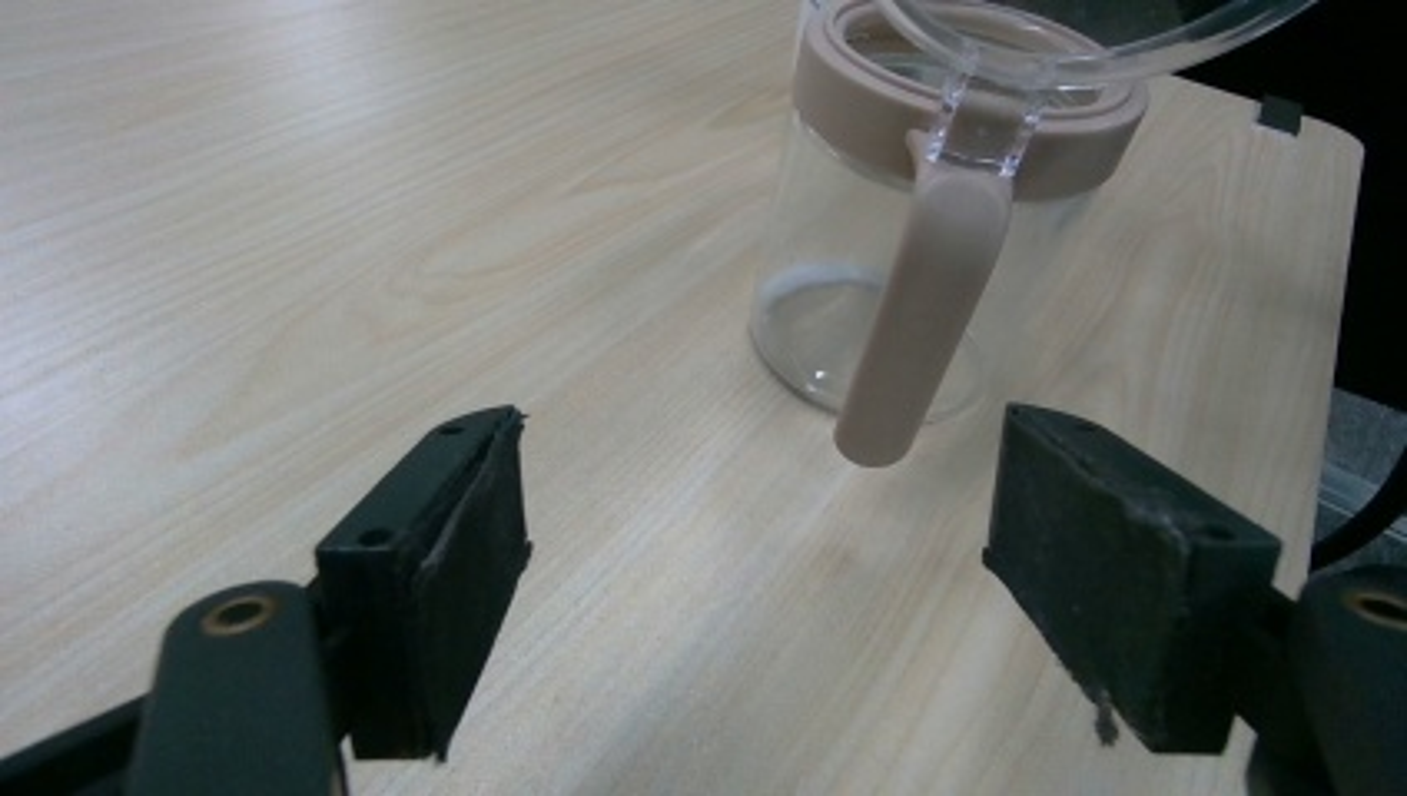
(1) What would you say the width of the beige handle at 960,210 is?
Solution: 1.7 centimeters
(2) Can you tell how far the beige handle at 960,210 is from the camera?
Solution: 12.9 centimeters
